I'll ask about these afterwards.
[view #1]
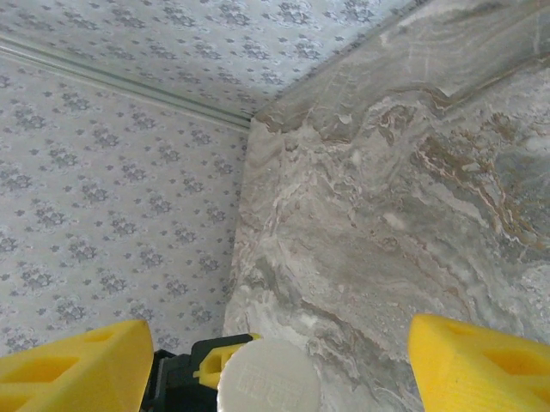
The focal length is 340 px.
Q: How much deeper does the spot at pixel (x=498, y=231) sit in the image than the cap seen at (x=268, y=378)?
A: 14.4 cm
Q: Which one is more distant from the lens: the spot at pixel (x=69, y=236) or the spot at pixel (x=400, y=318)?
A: the spot at pixel (x=69, y=236)
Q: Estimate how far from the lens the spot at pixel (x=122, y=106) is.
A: 70.4 cm
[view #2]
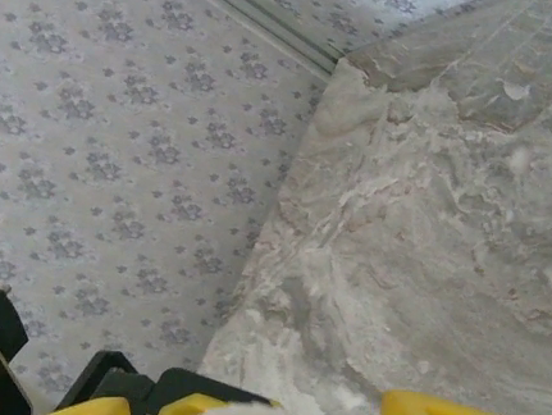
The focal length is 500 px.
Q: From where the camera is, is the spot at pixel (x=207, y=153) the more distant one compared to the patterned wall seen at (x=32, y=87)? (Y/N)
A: Y
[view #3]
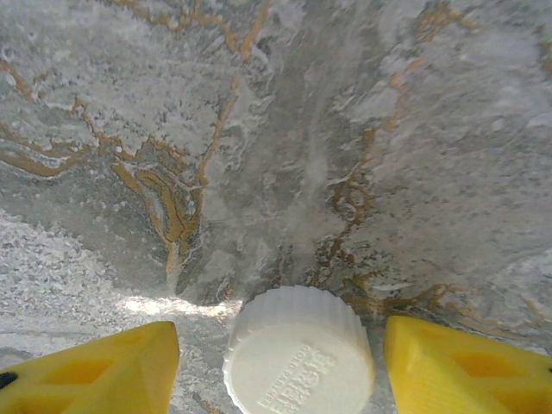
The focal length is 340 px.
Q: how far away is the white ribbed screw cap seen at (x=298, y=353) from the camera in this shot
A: 8.6 cm
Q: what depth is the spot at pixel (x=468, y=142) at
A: 8.2 cm
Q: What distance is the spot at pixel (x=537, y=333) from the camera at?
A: 9.5 cm
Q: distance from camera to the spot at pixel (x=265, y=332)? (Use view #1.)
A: 56.9 cm
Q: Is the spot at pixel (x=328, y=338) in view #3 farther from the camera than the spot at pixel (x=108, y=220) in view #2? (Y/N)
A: N
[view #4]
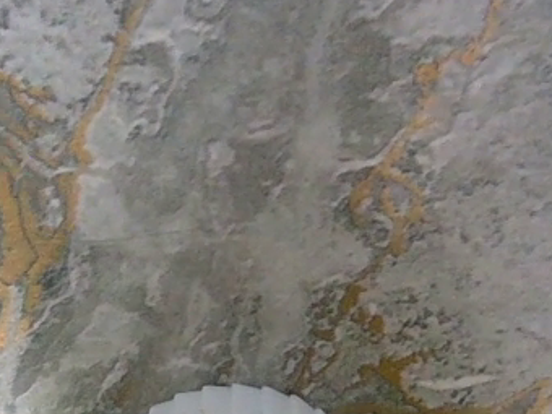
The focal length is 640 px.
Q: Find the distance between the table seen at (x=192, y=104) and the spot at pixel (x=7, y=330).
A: 4.2 cm
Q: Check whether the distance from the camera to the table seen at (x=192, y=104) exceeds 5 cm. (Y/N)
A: Y
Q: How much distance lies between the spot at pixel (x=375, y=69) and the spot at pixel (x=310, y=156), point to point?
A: 1.3 cm
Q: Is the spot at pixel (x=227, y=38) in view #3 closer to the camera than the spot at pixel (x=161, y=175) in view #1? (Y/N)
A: Y
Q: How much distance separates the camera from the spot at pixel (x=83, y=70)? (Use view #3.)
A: 8.6 cm
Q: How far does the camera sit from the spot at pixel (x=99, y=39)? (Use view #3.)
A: 8.3 cm
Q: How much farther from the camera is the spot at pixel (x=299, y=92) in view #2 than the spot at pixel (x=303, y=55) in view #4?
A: 70.3 cm
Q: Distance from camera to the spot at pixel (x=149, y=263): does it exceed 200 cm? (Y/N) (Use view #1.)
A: N
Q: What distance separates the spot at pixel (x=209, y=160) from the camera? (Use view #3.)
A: 9.0 cm
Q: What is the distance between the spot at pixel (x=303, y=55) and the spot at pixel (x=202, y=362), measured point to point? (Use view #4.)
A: 4.4 cm
